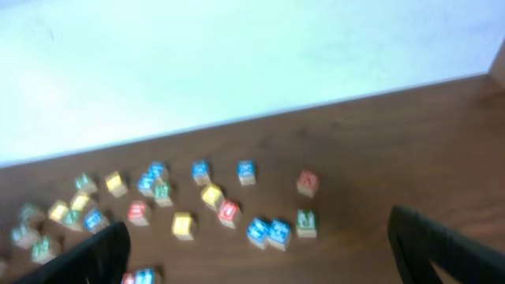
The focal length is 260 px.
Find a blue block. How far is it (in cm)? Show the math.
Position in the image: (279, 232)
Endpoints: (270, 228), (289, 235)
Apparent span = sqrt((289 - 270)^2 + (235 - 228)^2) = 20 px
Physical span: about 3.2 cm
Depth = focal length * physical span / apparent span = 260 * 3.2 / 20 = 41.6 cm
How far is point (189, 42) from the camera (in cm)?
49.7
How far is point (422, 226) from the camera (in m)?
0.08
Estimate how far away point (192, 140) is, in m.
0.64
